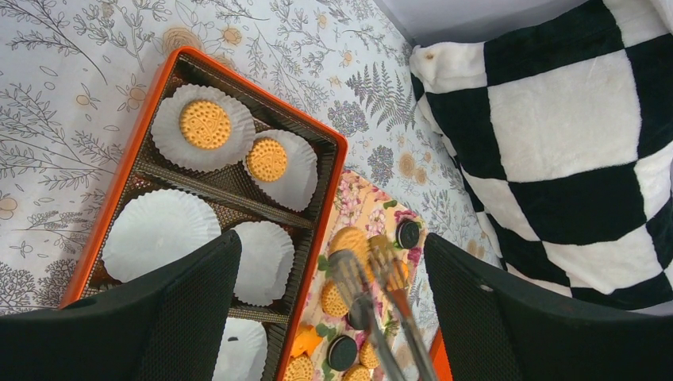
To bring the black cookie at <342, 352> toward the round tan cookie at <204, 118>, should the gripper drag it rightward in the image?
Answer: no
If x were measured leftward from the right edge, which of the tray at <225, 186> and the image centre would have the higher x, the centre or the object?
Answer: the object
Is the round tan cookie at <204, 118>'s center x pixel coordinate greater than the black cookie at <342, 352>'s?
Answer: no
Picture a shutter sliding up over the image from the bottom. Which gets covered first: the black cookie at <342, 352> or the round tan cookie at <204, 118>?
Answer: the black cookie
If the photo is cropped starting at the upper edge, would the black cookie at <342, 352> be removed before the round tan cookie at <204, 118>?
Answer: no
